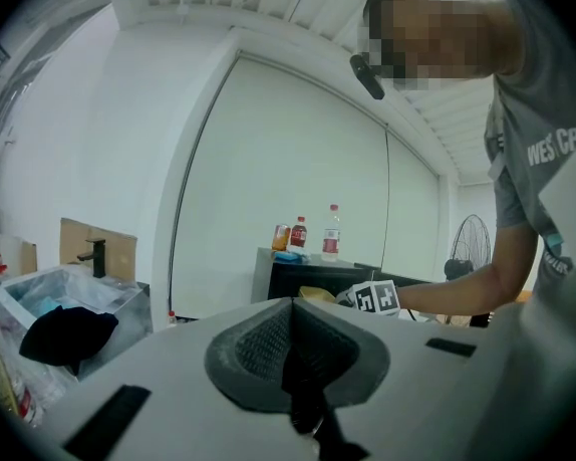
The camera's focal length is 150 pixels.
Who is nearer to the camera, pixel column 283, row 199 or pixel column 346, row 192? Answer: pixel column 283, row 199
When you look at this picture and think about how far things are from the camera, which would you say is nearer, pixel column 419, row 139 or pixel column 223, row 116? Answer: pixel column 223, row 116
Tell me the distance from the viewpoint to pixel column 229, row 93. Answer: 83.3 cm
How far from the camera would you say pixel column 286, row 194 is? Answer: 100.0 cm
